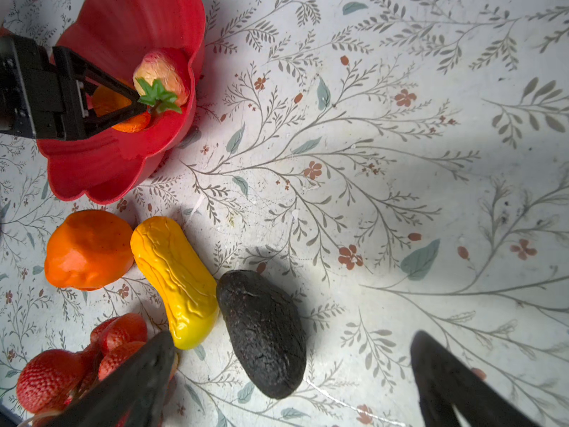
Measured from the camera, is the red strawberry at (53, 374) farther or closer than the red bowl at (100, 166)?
closer
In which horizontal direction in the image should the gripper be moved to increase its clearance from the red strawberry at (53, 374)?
right
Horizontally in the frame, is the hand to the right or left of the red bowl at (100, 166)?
right
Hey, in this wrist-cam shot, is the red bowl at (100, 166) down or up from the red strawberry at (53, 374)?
up
